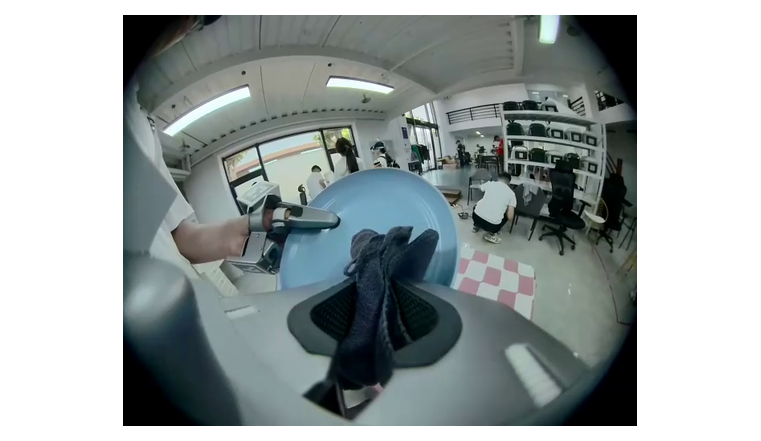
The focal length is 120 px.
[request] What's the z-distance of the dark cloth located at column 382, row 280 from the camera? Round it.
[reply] 0.1 meters
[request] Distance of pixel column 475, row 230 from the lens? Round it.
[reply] 1.5 meters
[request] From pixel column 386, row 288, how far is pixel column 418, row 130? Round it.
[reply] 5.5 meters
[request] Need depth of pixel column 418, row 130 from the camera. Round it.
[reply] 4.1 meters
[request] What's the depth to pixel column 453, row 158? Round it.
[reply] 4.6 meters
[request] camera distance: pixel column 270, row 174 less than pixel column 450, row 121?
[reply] yes
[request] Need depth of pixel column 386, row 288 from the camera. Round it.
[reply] 0.1 meters
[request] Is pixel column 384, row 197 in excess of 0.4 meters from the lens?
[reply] no
